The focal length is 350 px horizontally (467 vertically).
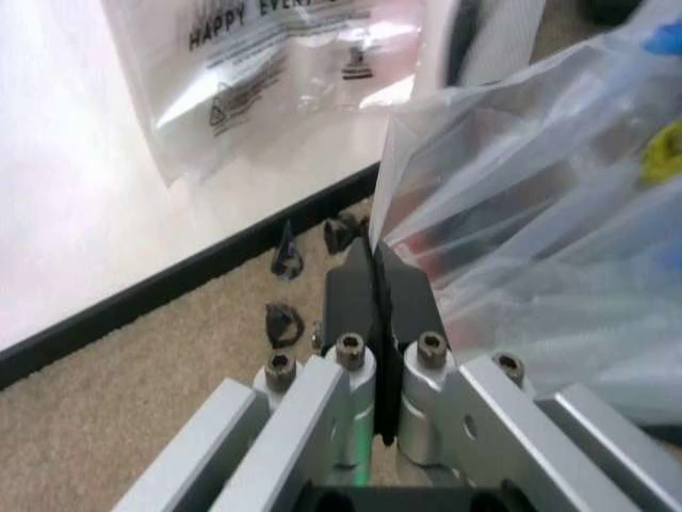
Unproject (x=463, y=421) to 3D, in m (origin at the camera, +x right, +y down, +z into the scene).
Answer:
(0.028, 0.028, 0.078)

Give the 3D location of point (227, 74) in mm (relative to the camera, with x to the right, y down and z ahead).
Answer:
(-122, -150, 380)

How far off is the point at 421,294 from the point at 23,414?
62.1cm

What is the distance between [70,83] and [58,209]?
125 millimetres

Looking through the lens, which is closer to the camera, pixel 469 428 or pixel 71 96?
pixel 469 428

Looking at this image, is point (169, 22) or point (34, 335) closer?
point (169, 22)

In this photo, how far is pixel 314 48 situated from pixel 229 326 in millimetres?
330

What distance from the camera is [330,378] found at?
0.251 ft

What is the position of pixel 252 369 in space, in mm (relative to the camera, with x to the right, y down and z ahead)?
(-127, 122, 507)

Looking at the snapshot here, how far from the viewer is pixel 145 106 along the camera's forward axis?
1.101 ft

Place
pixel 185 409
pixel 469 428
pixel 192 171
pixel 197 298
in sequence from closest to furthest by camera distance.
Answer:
1. pixel 469 428
2. pixel 192 171
3. pixel 185 409
4. pixel 197 298

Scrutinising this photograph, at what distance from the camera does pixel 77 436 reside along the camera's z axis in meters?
0.470

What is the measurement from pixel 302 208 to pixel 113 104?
0.291 metres

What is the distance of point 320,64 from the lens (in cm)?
42.7

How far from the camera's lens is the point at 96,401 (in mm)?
493

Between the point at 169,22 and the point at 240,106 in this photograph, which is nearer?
the point at 169,22

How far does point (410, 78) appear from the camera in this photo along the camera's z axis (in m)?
0.443

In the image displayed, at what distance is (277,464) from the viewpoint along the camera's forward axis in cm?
6.0

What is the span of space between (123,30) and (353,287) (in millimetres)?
302

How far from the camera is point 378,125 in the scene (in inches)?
23.12

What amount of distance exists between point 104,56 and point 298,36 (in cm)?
20.7

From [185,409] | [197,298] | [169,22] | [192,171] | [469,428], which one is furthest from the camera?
[197,298]

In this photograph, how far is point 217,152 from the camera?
406 mm
